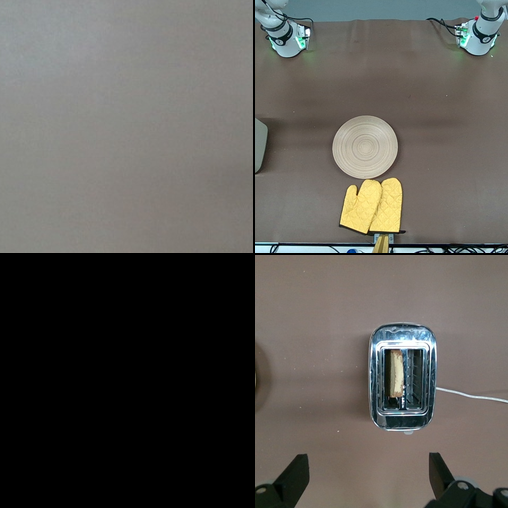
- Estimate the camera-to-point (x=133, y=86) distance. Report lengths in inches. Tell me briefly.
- Its depth is about 24.1 inches.
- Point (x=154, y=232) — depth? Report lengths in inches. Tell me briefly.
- It's roughly 25.2 inches from the lens.
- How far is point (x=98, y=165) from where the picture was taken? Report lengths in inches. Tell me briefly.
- The depth is 24.9 inches.
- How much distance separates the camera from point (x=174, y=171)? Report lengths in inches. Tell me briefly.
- It's roughly 24.5 inches from the lens.
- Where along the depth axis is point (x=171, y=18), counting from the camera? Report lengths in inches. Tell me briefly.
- Somewhere near 23.3 inches.
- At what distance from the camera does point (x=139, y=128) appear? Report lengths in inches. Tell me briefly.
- It's 24.4 inches away.
